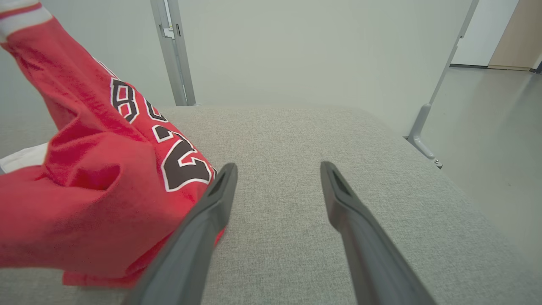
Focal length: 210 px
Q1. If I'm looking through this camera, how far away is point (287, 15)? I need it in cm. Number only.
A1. 65.0

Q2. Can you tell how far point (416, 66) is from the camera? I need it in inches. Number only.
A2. 30.7

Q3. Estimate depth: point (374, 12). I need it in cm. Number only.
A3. 66.6

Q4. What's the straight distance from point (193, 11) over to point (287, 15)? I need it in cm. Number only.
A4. 28.7

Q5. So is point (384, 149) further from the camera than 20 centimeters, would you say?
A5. yes

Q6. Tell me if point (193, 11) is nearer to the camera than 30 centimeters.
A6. no

